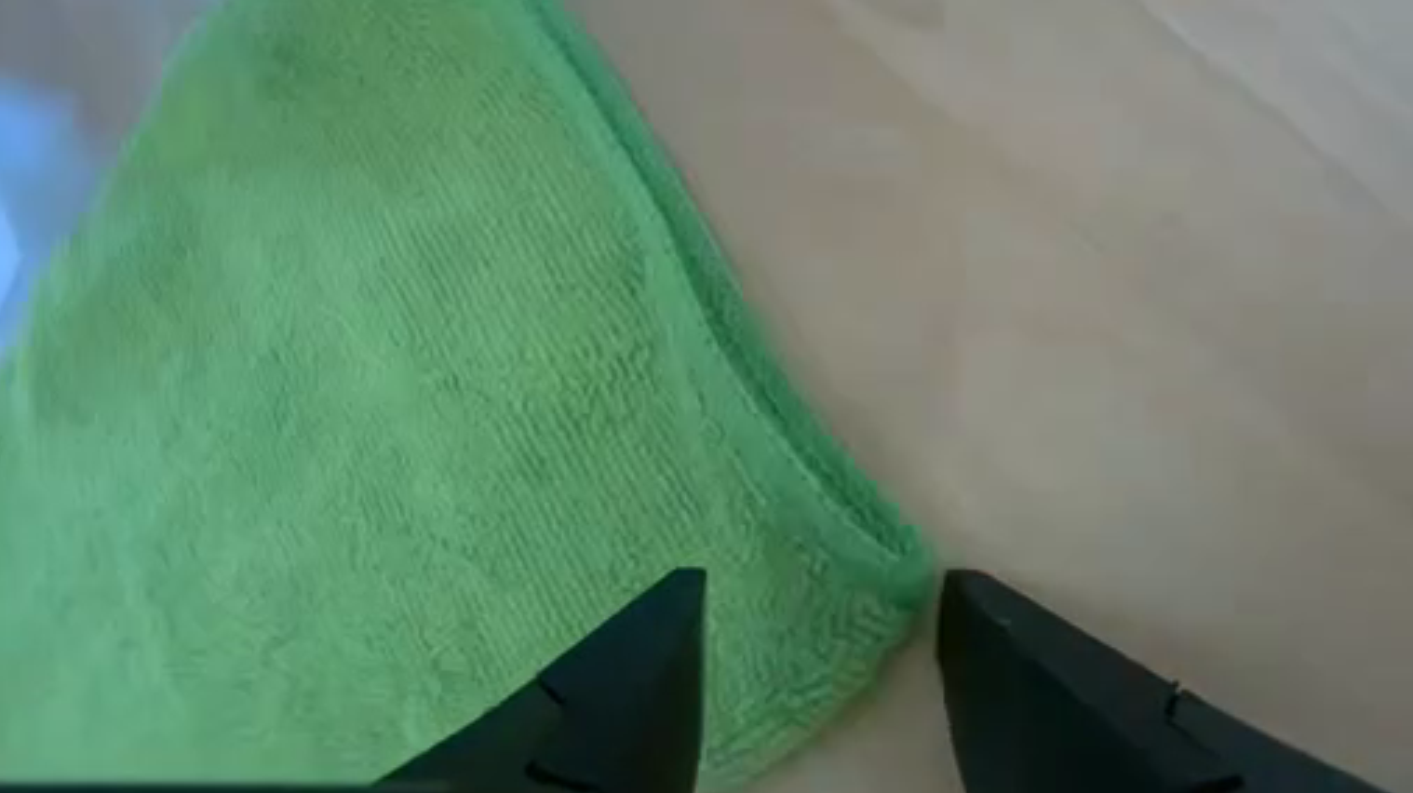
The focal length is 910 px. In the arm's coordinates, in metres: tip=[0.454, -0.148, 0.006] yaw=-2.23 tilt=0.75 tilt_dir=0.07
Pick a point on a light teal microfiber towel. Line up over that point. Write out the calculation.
Light teal microfiber towel: pixel (386, 406)
Where the gripper would land: (859, 614)
Gap right in the picture ≈ -0.093 m
Gap up in the picture ≈ 0.039 m
Picture right, in the arm's axes = (cos(yaw), sin(yaw)) = (cos(-2.23), sin(-2.23)) = (-0.612, -0.790)
Picture up, in the arm's axes = (-sin(yaw), cos(yaw)) = (0.790, -0.612)
Move = gap right × picture right + gap up × picture up = -0.093 × (-0.612, -0.790) + 0.039 × (0.790, -0.612) = (0.088, 0.050) m
Target = tip + move = (0.454, -0.148) + (0.088, 0.050) = (0.542, -0.098) m
Length of the move = √(0.088² + 0.050²) = 0.101 m
Lined up before moving (within 0.02 m)? 0.101 ≥ 0.02, so no
